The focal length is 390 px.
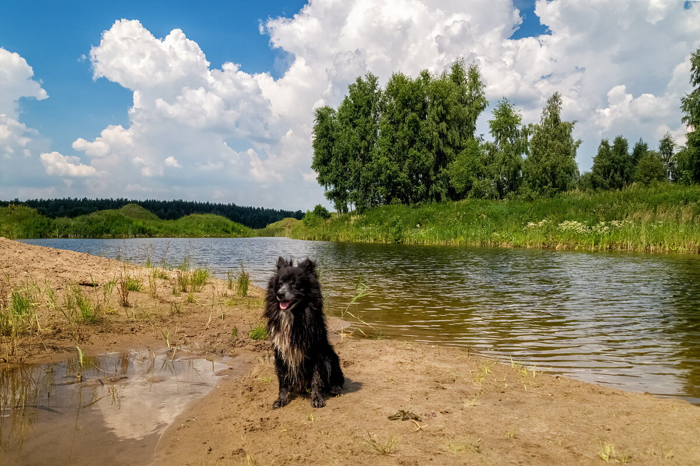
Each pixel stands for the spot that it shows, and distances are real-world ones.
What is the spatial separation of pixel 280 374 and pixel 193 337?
3.52m

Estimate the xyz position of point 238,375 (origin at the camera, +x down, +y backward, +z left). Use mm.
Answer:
(2112, -5742, 1651)

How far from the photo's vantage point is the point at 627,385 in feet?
16.7

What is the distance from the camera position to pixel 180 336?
7.41 meters

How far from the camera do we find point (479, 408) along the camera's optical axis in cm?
413

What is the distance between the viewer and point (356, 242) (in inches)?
1650

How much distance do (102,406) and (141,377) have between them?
36.5 inches

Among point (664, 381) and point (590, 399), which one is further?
point (664, 381)

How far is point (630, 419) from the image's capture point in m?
3.79

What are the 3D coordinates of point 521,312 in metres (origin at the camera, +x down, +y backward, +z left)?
(1.93, -9.38, -4.15)

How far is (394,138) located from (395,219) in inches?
638

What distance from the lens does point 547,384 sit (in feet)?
16.1

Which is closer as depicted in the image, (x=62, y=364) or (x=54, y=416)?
(x=54, y=416)

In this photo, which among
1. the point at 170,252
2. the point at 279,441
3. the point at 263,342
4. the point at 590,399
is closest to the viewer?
the point at 279,441

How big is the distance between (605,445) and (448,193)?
182 feet

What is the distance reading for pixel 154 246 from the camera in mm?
35906

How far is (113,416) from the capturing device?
14.0 ft

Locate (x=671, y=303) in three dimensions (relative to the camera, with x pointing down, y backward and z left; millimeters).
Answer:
(1785, -9828, -8121)

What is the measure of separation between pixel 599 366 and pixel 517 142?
53.4 metres

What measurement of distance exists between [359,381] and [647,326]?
6.51m

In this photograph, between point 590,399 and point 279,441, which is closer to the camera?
point 279,441

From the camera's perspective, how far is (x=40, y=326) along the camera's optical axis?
22.7 feet

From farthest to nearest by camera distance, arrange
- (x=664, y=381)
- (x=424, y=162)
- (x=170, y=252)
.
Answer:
(x=424, y=162), (x=170, y=252), (x=664, y=381)
